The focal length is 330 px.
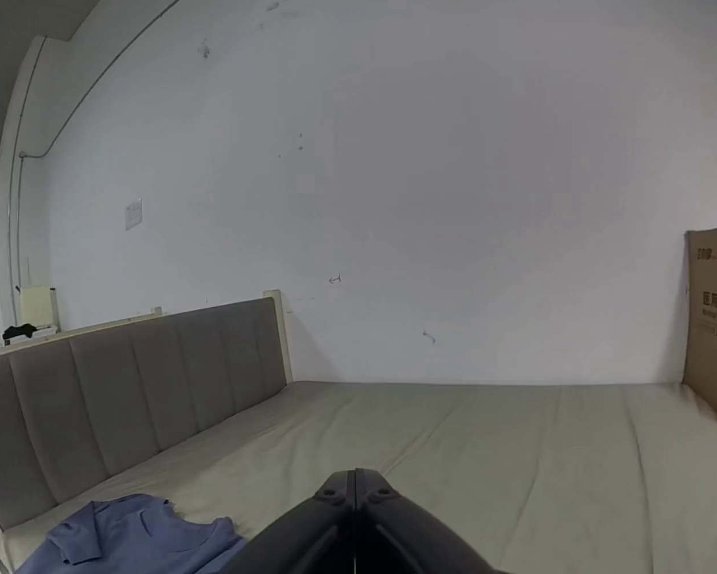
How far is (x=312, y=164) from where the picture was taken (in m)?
1.219

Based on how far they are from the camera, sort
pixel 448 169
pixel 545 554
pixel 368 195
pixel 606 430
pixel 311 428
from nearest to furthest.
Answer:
1. pixel 545 554
2. pixel 606 430
3. pixel 311 428
4. pixel 448 169
5. pixel 368 195

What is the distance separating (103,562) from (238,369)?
0.757 meters

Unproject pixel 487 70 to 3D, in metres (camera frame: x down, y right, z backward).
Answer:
(-0.770, 0.442, -0.934)

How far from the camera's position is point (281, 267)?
4.276 ft

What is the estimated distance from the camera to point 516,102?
0.910 metres

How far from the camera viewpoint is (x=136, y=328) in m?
0.712

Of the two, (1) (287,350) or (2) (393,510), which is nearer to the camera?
(2) (393,510)

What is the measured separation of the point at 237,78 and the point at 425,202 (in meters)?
1.150

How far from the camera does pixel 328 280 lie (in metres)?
1.220

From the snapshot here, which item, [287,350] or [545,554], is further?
[287,350]

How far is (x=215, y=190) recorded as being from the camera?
1.429 metres

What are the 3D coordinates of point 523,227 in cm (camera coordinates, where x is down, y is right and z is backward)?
(-20.3, 51.4, -94.0)

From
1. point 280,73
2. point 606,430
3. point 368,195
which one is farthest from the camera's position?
point 280,73

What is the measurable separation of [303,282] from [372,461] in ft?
2.618

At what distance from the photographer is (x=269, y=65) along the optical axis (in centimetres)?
128.0

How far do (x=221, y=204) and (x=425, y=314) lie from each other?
41.14 inches

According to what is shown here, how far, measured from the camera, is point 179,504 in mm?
465

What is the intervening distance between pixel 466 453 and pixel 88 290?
9.748ft

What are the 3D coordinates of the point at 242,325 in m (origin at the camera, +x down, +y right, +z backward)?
(0.127, -0.400, -1.075)

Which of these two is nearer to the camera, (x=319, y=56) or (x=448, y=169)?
(x=448, y=169)

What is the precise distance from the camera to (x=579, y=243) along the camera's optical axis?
869 millimetres

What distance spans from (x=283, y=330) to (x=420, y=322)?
1.846ft
